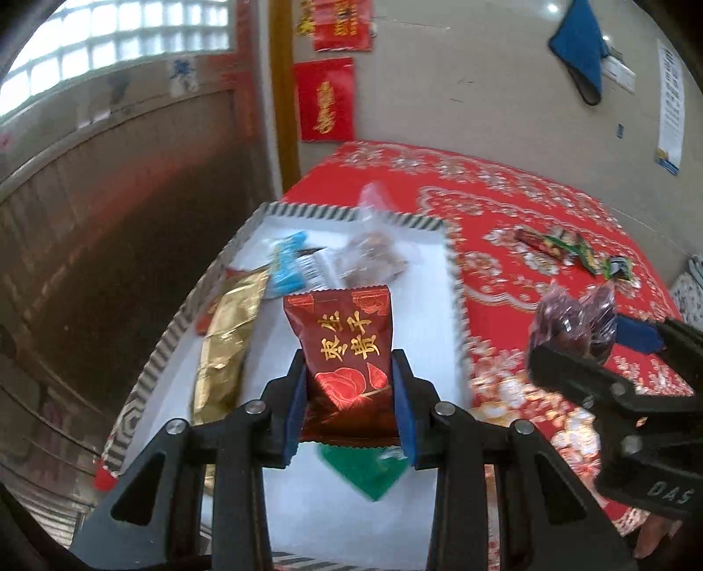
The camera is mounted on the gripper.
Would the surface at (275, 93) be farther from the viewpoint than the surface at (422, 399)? Yes
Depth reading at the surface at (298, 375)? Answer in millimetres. That's 97 mm.
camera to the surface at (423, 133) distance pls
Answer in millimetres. 636 mm or so.
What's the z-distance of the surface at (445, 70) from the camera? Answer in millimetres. It's roughly 494 mm from the lens.
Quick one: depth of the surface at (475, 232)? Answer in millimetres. Looks like 342 mm.
